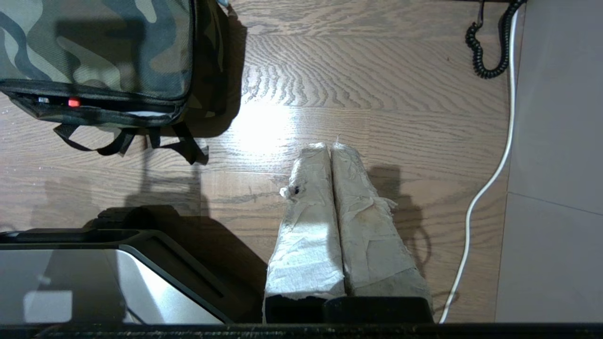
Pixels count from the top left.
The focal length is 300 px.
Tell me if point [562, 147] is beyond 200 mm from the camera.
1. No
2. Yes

2

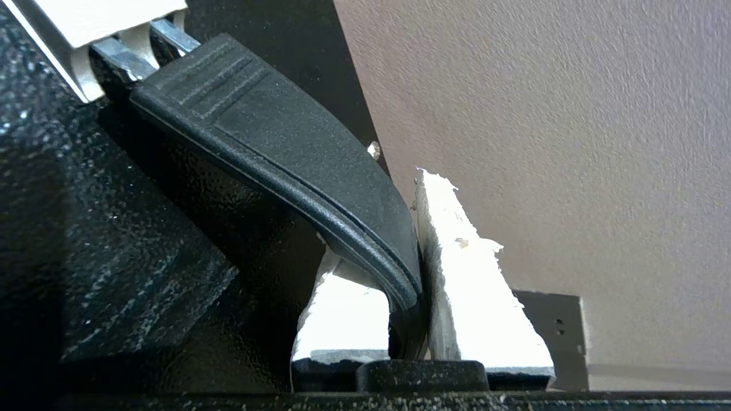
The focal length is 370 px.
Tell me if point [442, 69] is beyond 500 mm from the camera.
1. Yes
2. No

2

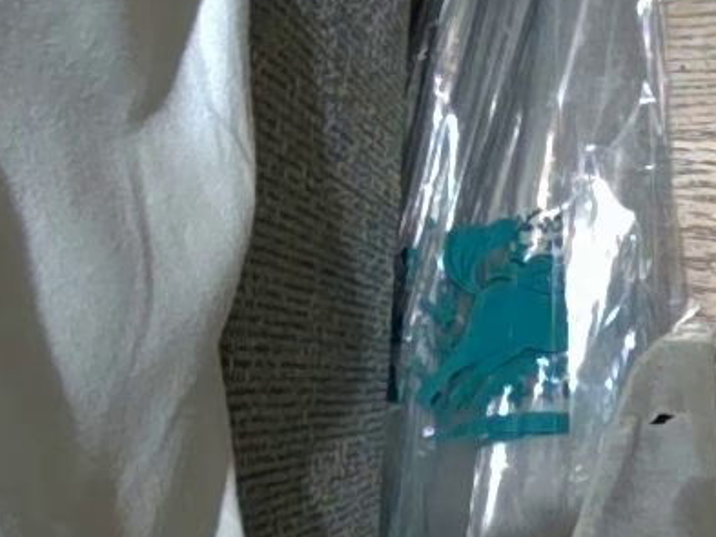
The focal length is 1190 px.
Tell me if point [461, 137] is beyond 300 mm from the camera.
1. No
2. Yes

2

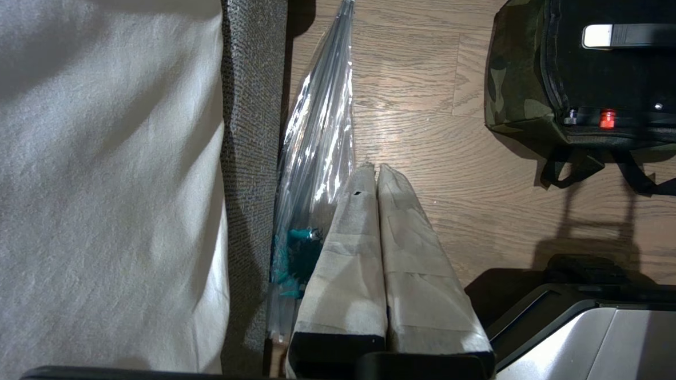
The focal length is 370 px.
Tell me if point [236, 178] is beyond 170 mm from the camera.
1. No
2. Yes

2

